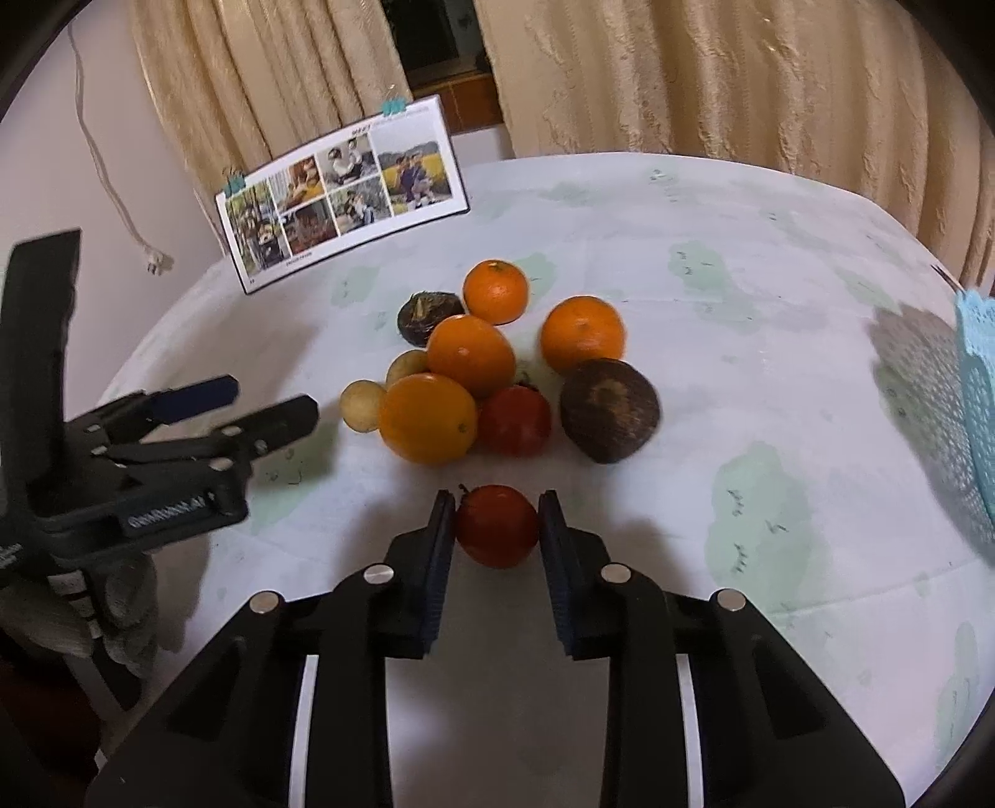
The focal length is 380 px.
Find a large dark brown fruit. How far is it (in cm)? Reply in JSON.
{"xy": [609, 405], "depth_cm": 13.6}
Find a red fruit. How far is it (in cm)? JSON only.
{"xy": [495, 520], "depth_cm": 11.2}
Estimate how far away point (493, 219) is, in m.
0.344
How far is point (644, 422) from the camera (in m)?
0.134
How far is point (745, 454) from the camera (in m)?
0.131
